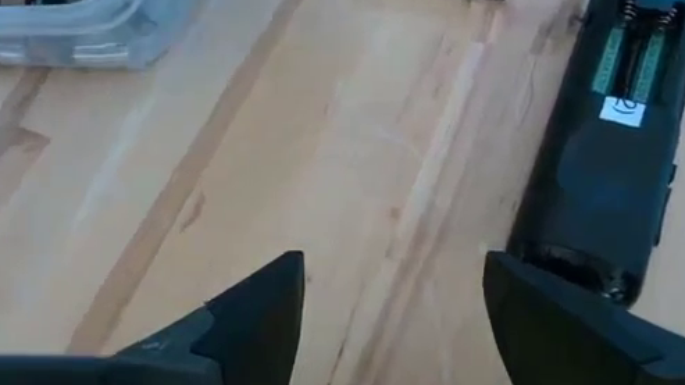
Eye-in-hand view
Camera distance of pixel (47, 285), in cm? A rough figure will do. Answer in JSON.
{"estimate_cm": 19}
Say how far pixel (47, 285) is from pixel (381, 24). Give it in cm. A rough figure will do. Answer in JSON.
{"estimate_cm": 19}
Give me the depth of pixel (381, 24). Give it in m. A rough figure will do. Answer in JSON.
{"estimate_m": 0.21}
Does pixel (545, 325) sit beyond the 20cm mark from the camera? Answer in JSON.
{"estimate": false}
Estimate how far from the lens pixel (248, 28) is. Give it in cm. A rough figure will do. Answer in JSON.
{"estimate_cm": 23}
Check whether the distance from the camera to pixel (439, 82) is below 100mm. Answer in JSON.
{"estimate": false}
